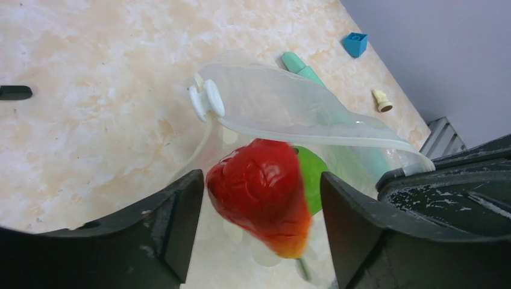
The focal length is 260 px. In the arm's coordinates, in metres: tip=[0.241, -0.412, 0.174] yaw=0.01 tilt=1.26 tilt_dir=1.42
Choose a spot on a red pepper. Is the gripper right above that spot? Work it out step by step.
Red pepper: at (259, 201)
Going straight down, the gripper lands at: (259, 178)
Error right in the image ~ -0.005 m
Error up in the image ~ -0.015 m
Image right, in the arm's axes = (cos(yaw), sin(yaw)) = (cos(0.01), sin(0.01)) = (1.000, 0.010)
Image up, in the arm's axes = (-sin(yaw), cos(yaw)) = (-0.010, 1.000)
Move = error right * image right + error up * image up = -0.005 * (1.000, 0.010) + (-0.015) * (-0.010, 1.000) = (-0.005, -0.015) m
Goal = tip + move = (0.241, -0.412) + (-0.005, -0.015) = (0.236, -0.427) m
Distance to move = sqrt((-0.005)**2 + (-0.015)**2) = 0.016 m
Lined up (within 0.02 m)? 0.016 < 0.02, so yes
